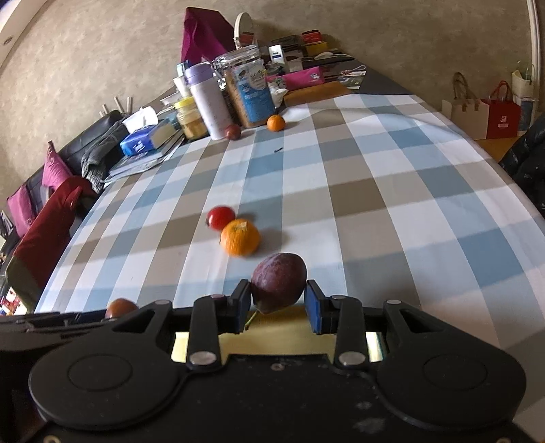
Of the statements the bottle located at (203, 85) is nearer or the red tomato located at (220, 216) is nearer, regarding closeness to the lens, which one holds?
the red tomato is nearer
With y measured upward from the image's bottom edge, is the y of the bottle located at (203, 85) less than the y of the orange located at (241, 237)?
no
